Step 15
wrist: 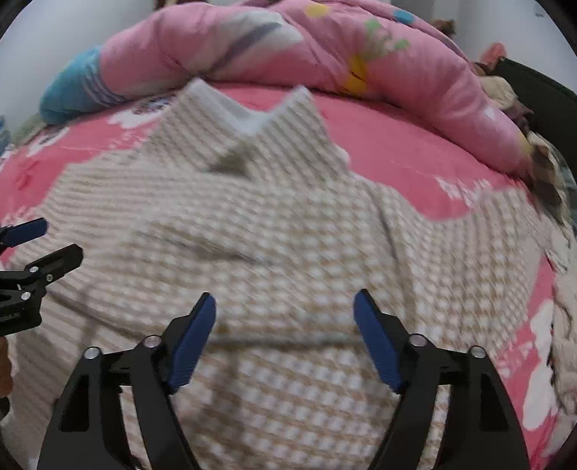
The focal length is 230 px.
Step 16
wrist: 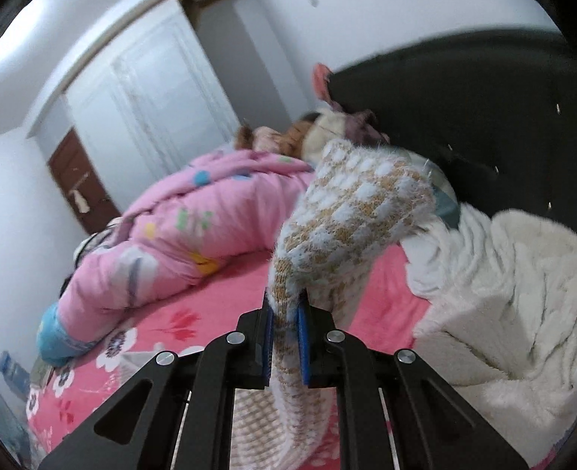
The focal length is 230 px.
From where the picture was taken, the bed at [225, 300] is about 55 cm away.
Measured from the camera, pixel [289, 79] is 222 cm away.
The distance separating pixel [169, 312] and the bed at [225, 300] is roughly 21 cm.
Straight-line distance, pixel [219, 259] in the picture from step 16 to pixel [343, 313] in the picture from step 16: 56 cm.
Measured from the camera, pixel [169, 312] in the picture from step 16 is 60 cm away.
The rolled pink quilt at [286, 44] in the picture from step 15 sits 37 cm from the camera.
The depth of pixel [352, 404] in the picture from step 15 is 11 cm.
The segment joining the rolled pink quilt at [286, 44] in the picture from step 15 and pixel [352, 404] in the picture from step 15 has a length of 57 cm.
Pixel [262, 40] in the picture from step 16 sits 196 cm from the camera.
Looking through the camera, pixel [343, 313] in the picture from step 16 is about 12 cm away.
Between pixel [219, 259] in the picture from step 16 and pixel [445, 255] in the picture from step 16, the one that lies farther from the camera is pixel [219, 259] in the picture from step 16.
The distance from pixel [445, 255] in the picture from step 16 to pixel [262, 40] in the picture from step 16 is 286 cm.
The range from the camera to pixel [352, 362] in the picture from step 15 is 13 cm.
